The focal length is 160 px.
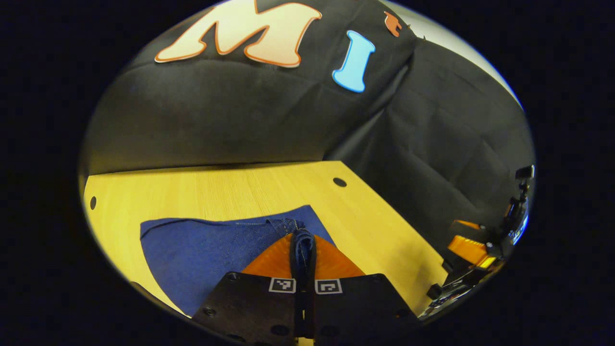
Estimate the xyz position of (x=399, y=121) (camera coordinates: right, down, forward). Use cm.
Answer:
(44.6, -31.4, 64.5)

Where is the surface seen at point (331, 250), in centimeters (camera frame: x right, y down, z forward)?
(1.7, 6.9, 11.8)

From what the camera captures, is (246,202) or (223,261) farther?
(246,202)

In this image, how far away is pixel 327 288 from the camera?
0.197ft

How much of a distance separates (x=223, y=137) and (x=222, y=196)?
6.81 inches

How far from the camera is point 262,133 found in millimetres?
416

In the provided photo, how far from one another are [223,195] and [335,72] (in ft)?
1.60

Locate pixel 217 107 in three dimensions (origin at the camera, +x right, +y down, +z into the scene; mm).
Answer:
(-215, -182, 283)

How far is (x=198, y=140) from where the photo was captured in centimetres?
31.7

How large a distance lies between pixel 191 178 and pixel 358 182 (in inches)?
22.39

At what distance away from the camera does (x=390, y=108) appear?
65.3 cm

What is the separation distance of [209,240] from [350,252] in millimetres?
276

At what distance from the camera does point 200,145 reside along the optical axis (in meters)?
0.33

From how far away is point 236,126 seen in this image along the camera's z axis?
1.158 ft

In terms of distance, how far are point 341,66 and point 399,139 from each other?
0.51 m

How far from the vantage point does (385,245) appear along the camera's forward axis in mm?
334

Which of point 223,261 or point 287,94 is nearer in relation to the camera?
point 223,261

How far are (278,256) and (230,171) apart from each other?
1.291 ft

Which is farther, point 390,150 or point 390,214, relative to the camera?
point 390,150

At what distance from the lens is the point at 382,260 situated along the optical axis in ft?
0.95

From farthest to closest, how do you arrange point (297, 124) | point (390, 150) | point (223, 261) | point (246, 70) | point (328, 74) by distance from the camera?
point (390, 150), point (297, 124), point (328, 74), point (246, 70), point (223, 261)

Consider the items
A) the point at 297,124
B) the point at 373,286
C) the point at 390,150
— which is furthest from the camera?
the point at 390,150

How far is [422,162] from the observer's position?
624 mm
